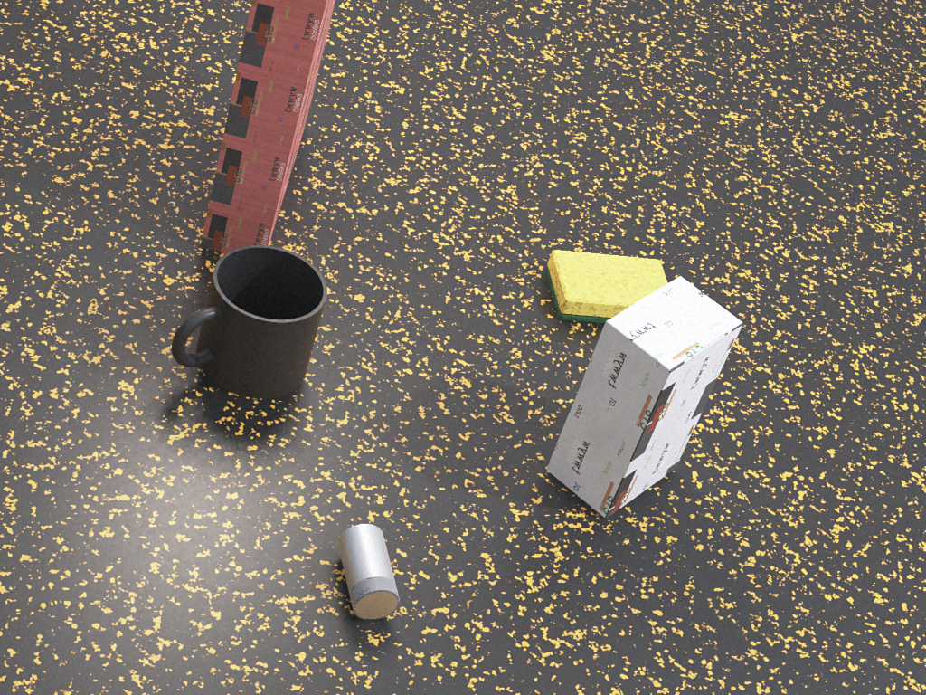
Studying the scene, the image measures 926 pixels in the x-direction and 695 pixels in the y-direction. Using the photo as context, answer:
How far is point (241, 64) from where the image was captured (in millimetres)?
1496

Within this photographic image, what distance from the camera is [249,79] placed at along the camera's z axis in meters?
1.504

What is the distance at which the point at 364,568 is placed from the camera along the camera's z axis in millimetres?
1362

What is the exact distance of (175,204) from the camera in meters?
1.650

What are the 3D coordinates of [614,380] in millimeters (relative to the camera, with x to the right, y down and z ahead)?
(111, 24, 1440)

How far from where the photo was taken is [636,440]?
144.9 cm

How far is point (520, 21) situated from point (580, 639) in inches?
31.68

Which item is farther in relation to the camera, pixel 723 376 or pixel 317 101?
pixel 317 101

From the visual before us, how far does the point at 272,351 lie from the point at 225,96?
1.282 ft

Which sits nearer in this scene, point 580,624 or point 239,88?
point 580,624

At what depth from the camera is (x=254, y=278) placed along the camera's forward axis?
1.531 m

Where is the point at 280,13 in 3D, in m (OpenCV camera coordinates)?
(-0.136, -0.249, 1.463)

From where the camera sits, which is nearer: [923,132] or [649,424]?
[649,424]

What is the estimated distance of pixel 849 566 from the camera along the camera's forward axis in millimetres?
1532

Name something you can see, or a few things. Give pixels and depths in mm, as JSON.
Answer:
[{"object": "battery", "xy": [368, 572], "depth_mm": 1360}, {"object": "mug", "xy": [251, 340], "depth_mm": 1464}]

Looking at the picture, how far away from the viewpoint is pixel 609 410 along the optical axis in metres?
1.455

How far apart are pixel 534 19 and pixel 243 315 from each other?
682 mm

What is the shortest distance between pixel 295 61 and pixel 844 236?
2.054 ft
